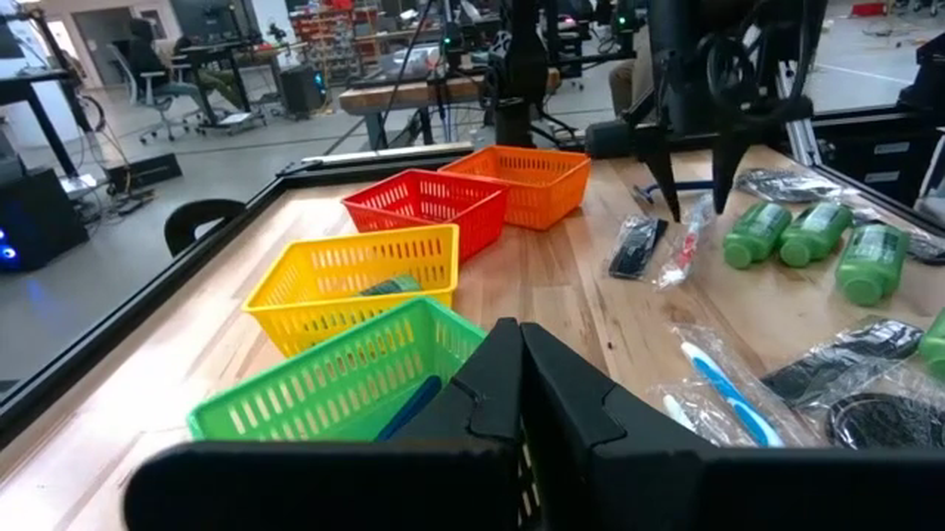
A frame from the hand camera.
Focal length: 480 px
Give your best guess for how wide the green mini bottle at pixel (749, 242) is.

4.1 centimeters.

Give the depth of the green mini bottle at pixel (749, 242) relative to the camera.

44.8 centimeters.

